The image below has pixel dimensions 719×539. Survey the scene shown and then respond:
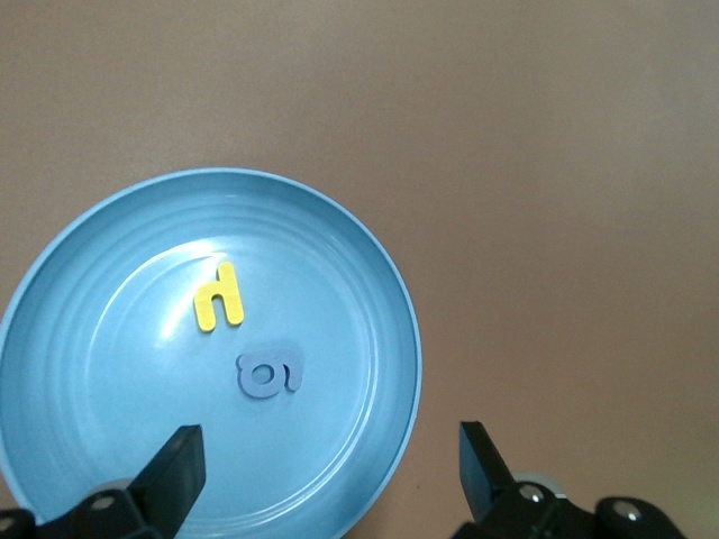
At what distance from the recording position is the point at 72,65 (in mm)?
226

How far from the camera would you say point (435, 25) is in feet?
1.091

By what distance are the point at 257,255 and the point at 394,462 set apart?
0.134m

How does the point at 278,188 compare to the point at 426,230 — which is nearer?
the point at 278,188

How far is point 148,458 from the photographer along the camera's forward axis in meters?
0.204

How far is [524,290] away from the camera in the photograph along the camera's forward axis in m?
0.320

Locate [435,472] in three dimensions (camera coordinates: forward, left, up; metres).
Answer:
(0.266, -0.045, -0.124)

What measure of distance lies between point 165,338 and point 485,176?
0.244m

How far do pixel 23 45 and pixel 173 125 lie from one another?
77 mm

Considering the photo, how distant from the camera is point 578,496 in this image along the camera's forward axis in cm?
30.6

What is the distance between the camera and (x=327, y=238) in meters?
0.253

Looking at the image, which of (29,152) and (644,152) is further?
(644,152)

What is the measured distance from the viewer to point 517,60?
363 millimetres

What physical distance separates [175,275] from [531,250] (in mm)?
250

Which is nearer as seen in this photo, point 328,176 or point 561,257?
point 328,176

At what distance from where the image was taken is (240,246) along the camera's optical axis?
0.239 metres

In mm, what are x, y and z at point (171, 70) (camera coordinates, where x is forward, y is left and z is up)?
(246, 109, 115)

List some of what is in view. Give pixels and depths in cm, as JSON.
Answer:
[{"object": "round blue plastic plate", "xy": [371, 292], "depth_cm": 25.8}]
